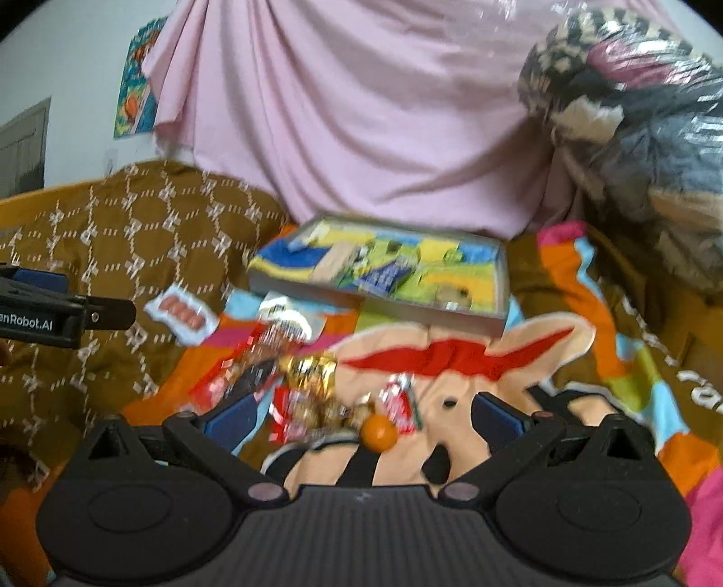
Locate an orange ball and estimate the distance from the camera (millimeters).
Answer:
(378, 434), 282 millimeters

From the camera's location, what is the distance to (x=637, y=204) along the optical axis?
1.055 feet

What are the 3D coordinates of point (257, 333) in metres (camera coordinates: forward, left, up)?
(0.369, 0.121, -0.023)

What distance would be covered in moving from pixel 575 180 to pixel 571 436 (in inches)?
22.73

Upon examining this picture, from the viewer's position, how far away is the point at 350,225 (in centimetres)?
62.2

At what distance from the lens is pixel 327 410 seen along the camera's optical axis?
305mm

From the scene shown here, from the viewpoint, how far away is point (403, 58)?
51.0cm

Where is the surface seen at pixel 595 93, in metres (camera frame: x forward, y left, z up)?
(0.290, -0.307, 0.291)

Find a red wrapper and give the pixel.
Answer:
(235, 384)

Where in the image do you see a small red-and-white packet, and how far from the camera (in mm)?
[400, 402], 325 mm

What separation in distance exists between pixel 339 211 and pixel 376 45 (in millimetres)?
358

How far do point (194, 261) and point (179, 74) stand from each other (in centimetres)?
51.1

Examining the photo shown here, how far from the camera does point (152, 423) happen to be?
0.848ft

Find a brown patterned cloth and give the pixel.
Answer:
(113, 253)

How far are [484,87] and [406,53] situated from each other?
0.168 meters

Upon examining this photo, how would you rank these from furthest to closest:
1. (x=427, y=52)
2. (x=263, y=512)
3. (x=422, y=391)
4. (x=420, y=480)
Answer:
(x=427, y=52), (x=422, y=391), (x=420, y=480), (x=263, y=512)

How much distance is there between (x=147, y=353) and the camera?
0.326 meters

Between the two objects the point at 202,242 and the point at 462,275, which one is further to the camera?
the point at 462,275

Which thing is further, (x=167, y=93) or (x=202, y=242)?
(x=167, y=93)

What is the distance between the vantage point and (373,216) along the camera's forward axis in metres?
0.601

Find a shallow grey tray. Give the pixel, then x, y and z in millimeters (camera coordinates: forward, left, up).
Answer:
(376, 307), at (401, -15, 8)

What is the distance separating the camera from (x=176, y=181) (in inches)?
19.42

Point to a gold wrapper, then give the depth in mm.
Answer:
(312, 368), 346 mm
